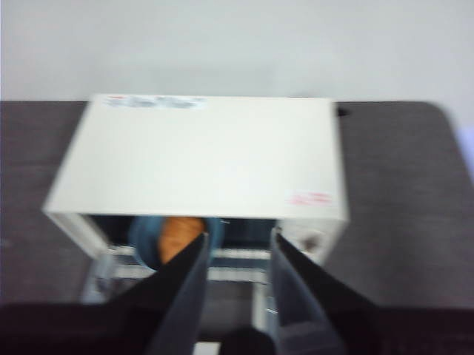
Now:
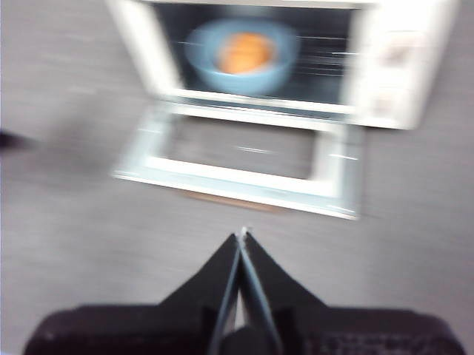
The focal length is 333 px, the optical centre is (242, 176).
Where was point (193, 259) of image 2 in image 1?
out of view
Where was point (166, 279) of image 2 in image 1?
out of view
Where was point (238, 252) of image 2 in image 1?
on the gripper
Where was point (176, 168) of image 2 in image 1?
hidden
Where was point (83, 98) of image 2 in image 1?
[6, 256]
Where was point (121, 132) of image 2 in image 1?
[56, 296]
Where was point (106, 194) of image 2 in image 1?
out of view
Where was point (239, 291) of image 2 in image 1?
on the gripper
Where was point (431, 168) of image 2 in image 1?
hidden
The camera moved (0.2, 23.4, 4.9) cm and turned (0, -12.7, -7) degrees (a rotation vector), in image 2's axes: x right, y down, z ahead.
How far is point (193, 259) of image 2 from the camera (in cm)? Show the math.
Same point in image 1: out of view, so can't triangulate
Depth by eye ≈ 40.5 cm
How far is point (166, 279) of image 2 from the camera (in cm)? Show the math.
Same point in image 1: out of view, so can't triangulate
Depth by eye ≈ 39.5 cm
